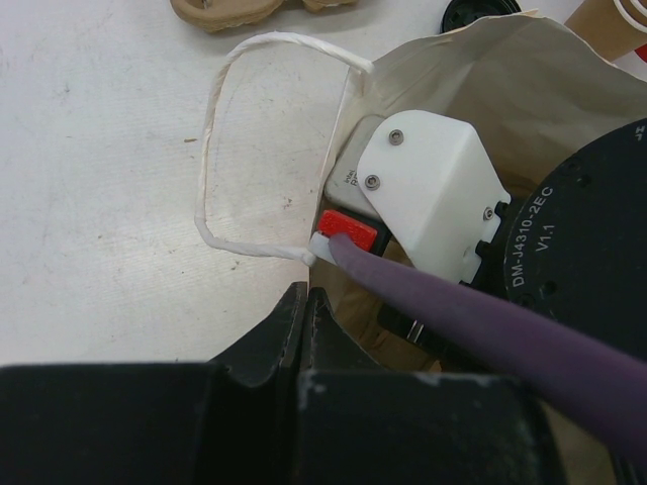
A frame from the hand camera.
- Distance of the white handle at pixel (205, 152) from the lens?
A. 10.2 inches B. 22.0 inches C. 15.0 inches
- C. 15.0 inches
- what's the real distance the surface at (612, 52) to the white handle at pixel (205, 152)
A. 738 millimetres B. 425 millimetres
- B. 425 millimetres
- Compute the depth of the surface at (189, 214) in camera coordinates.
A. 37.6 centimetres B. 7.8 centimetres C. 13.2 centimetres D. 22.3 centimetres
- A. 37.6 centimetres
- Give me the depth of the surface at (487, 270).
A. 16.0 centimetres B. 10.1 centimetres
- A. 16.0 centimetres
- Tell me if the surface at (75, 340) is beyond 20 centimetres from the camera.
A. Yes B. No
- A. Yes
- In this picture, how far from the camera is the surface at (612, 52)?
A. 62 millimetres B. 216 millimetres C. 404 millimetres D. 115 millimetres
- C. 404 millimetres
